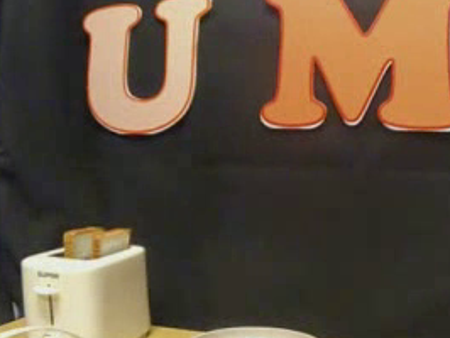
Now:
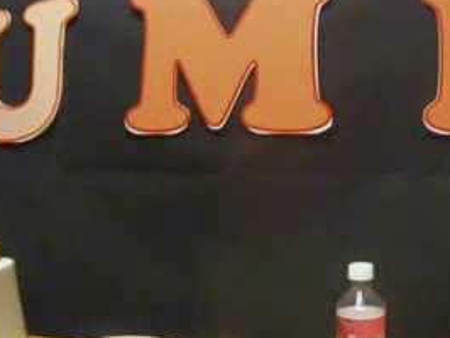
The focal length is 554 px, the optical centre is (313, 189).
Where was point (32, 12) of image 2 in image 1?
[165, 7]
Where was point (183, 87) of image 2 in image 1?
[320, 83]
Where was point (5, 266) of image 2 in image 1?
[137, 253]
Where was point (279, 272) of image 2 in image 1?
[412, 267]
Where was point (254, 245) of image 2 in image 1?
[389, 241]
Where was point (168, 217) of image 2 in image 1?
[303, 210]
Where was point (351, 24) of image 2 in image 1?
out of view
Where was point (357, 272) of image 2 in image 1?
out of view
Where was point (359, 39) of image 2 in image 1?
out of view
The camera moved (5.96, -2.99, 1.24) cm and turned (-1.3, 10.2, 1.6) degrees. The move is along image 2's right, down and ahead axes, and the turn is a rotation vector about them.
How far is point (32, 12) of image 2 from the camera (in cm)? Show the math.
Match in image 1: (165, 7)
Lens distortion: too large to triangulate
Estimated depth: about 87.7 cm
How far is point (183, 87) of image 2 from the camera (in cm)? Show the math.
Match in image 1: (320, 83)
Lens distortion: too large to triangulate
Estimated depth: about 87.0 cm
